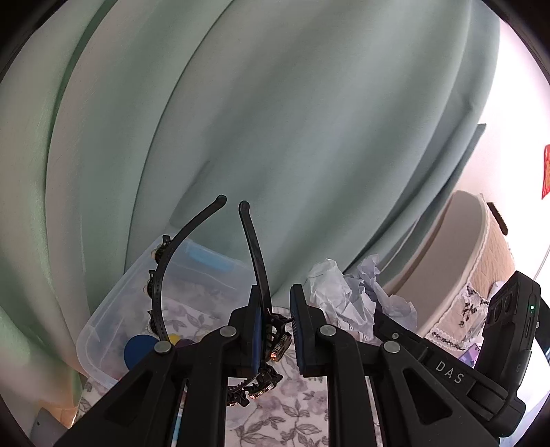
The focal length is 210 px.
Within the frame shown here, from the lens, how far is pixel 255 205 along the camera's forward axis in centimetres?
38.8

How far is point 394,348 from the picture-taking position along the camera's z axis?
0.199 feet

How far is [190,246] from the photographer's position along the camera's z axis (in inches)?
15.45

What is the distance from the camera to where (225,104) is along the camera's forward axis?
298 mm

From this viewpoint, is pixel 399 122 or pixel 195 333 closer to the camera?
pixel 399 122

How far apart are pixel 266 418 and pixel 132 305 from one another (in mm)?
307

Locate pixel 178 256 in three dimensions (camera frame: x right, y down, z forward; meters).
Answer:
(-0.186, 0.040, 0.400)

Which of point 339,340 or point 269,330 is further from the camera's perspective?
point 269,330

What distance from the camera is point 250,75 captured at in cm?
27.9

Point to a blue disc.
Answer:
(138, 347)

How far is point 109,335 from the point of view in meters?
0.195

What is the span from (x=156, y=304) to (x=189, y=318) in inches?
13.29

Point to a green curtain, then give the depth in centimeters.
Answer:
[275,138], 32.4 centimeters

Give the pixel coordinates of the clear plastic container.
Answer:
(113, 330)

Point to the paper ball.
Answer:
(344, 299)

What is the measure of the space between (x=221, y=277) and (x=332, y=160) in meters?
0.315

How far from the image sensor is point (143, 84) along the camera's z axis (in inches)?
7.76

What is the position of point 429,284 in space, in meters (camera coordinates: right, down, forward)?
(0.408, 0.123, 0.429)

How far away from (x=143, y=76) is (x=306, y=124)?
26.7 cm

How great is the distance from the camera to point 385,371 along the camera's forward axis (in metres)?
0.054

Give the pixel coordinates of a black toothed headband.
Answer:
[254, 248]

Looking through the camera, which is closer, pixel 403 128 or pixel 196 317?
pixel 403 128
